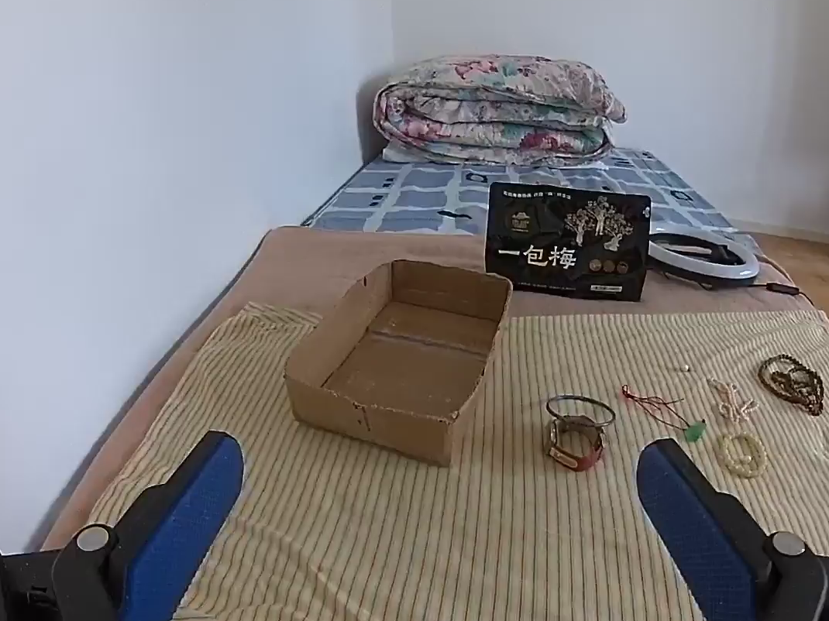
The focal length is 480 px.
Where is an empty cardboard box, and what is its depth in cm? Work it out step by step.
Pixel: (398, 349)
Edge pixels: (317, 324), (483, 376)
Size in the image = √((483 − 317)² + (376 − 324)²) = 174 px
Real size ≈ 18.4 cm
Distance from the camera = focal length × real size ÷ size in the image = 480 × 18.4 ÷ 174 = 50.8 cm
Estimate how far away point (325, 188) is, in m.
1.125
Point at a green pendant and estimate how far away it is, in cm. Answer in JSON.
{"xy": [694, 432], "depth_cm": 41.8}
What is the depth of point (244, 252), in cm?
75.1
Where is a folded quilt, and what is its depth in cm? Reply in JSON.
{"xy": [495, 109], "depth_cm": 131.0}
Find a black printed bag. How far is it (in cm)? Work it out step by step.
Pixel: (569, 241)
Edge pixels: (562, 294), (572, 189)
Size in the image = √((572 − 562)² + (294 − 189)²) = 105 px
Real size ≈ 15.1 cm
Distance from the camera = focal length × real size ÷ size in the image = 480 × 15.1 ÷ 105 = 69.0 cm
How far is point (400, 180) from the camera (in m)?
1.254
